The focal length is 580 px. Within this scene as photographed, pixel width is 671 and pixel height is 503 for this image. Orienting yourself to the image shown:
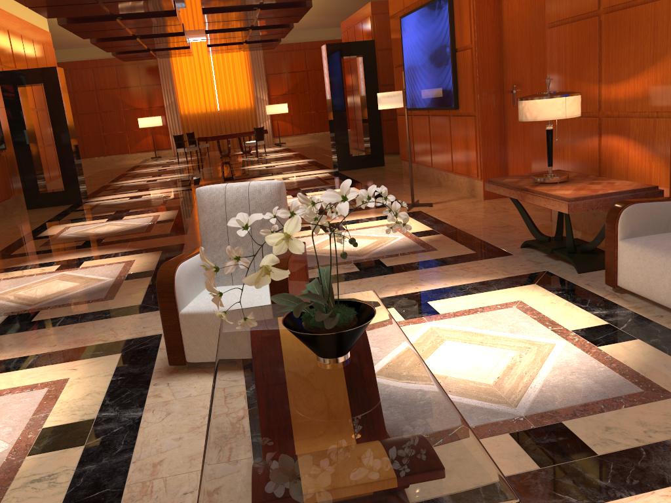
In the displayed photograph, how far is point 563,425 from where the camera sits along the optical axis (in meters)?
2.38

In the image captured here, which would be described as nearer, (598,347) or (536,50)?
(598,347)

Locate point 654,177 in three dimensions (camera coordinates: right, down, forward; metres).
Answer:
(2.34, -0.38, 4.26)

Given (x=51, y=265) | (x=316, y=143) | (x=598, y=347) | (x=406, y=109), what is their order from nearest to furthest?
(x=598, y=347) < (x=51, y=265) < (x=406, y=109) < (x=316, y=143)

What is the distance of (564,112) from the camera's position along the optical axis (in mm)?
4231

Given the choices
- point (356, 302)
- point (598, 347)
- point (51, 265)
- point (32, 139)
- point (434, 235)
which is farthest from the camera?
point (32, 139)

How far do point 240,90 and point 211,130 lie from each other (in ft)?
6.22

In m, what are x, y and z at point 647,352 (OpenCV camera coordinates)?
(1.57, 0.63, 2.92)

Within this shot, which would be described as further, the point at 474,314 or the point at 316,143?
the point at 316,143

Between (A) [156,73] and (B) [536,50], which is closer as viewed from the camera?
(B) [536,50]

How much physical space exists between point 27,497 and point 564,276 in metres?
3.49

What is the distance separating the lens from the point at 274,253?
1.92 meters

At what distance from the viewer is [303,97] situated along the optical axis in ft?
74.6

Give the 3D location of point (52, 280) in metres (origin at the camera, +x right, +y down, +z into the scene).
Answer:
(-2.69, 0.50, 5.51)

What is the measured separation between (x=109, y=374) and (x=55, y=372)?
0.38 m

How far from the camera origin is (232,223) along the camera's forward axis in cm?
200

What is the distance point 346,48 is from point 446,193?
15.3ft

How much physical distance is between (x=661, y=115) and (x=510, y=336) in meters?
2.13

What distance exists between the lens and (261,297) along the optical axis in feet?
10.5

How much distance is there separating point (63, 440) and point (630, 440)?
242 centimetres

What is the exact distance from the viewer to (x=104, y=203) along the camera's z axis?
10.6 metres

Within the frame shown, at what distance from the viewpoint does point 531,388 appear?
8.83 feet

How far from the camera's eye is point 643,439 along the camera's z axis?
223cm
